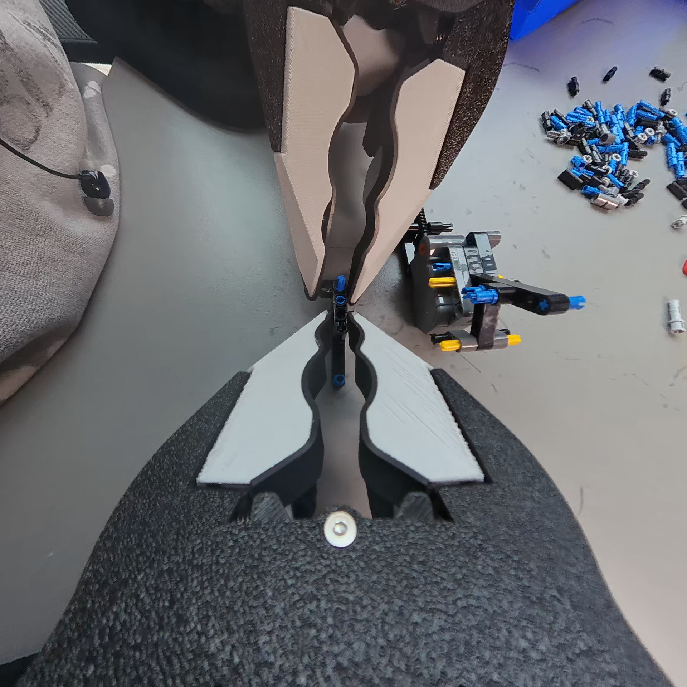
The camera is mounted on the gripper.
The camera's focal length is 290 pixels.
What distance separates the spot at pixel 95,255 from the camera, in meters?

0.15

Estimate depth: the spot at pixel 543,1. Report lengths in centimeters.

23

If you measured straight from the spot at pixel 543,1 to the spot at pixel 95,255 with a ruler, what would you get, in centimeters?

37

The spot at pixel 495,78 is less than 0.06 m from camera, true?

No

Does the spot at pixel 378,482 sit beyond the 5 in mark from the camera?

No

